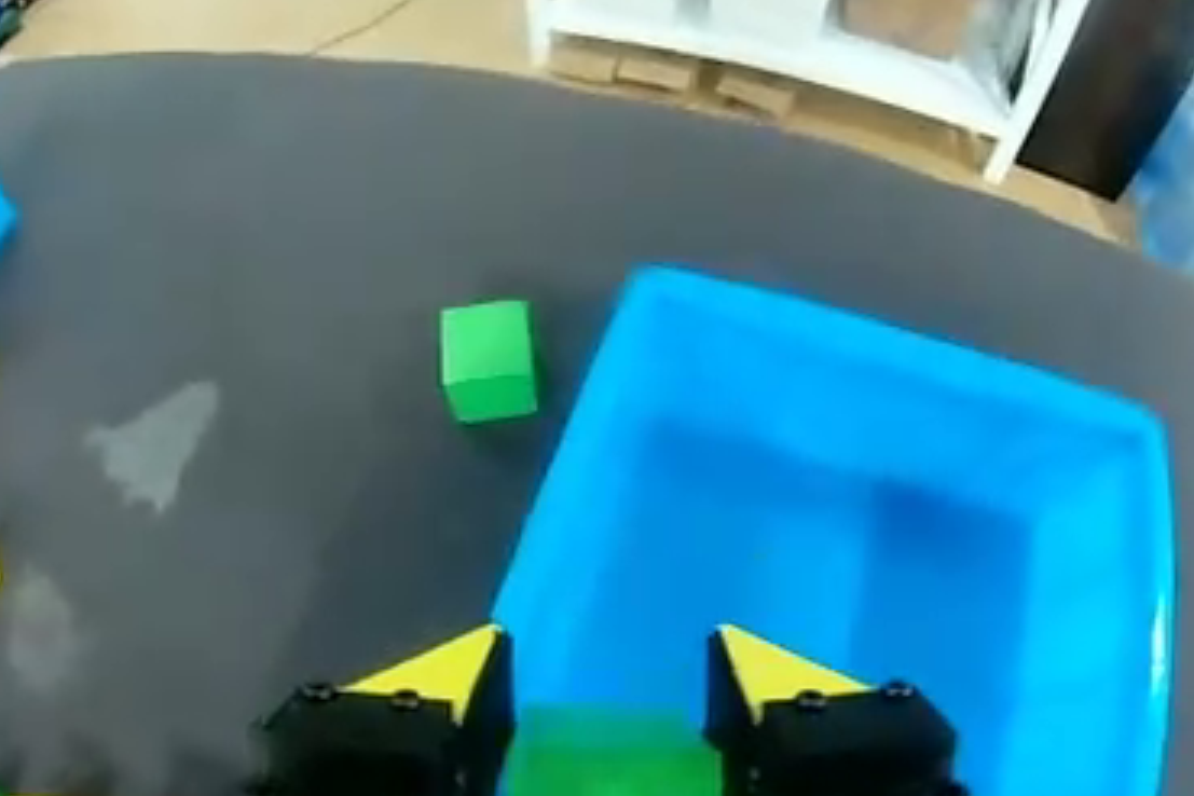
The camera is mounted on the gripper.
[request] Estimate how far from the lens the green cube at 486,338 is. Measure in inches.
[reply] About 8.9in.
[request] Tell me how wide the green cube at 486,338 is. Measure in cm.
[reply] Best guess: 3.2cm.
